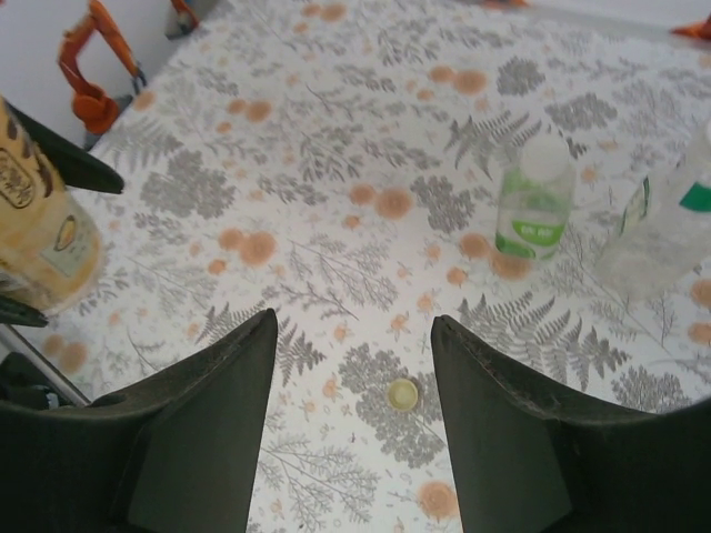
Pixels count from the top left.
**Question:** To grasp the pale yellow bottle cap, what opening width is needed?
**Answer:** 2.9 centimetres

**Question:** Give me the depth of the pale yellow bottle cap.
**Answer:** 42.5 centimetres

**Question:** How far is the floral-patterned table cover near <302, 158> from the pale yellow bottle cap near <401, 391>?
**Answer:** 32.2 centimetres

